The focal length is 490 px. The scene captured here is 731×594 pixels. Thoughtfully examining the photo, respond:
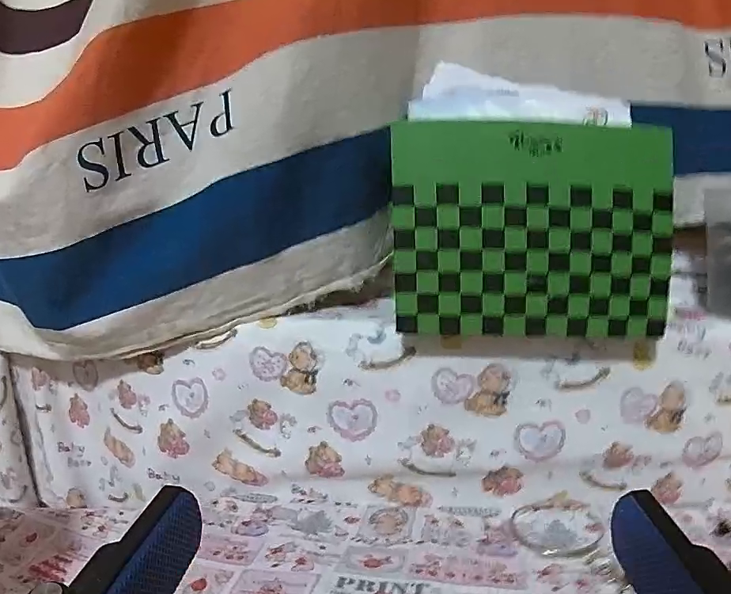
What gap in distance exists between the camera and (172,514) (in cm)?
9.0

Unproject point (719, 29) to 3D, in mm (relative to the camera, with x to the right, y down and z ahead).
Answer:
(319, -264, 313)

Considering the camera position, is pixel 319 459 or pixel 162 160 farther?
pixel 319 459

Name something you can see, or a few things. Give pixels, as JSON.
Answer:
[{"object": "bangle", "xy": [557, 527]}]

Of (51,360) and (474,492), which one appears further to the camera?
(51,360)

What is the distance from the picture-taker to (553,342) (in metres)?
0.303

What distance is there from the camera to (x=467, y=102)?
305 millimetres

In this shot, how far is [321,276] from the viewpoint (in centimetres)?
36.5

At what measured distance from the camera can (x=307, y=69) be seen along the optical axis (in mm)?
309

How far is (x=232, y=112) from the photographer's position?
1.039 feet

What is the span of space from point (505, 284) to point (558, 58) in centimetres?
21.9

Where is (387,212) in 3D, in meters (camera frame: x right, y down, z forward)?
(0.017, -0.067, 0.380)

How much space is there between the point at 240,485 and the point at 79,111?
31.4 centimetres

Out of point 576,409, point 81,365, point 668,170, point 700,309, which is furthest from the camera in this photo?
point 81,365

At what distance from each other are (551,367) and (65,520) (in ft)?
1.327

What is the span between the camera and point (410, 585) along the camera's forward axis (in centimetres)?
24.6

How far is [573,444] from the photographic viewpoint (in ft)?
1.005

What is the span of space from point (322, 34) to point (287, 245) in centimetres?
15.4
